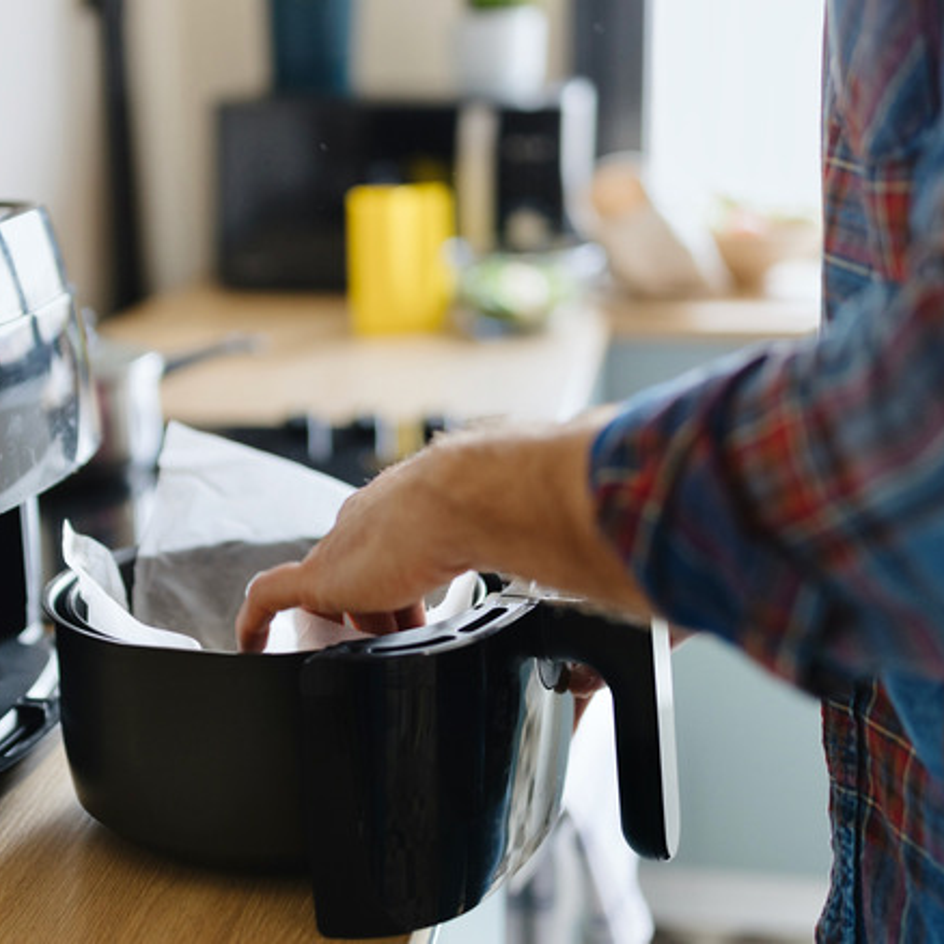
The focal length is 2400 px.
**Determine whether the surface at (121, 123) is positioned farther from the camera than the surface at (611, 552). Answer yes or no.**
Yes

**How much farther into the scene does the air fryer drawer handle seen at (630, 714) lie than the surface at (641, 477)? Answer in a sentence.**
Depth difference is 0.17 m.

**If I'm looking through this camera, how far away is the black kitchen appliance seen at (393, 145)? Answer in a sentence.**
I'd say 2.60 m.

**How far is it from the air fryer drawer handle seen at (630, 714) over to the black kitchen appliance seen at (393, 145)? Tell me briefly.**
roughly 1.43 m

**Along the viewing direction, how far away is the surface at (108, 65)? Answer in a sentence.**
I'd say 2.58 m.

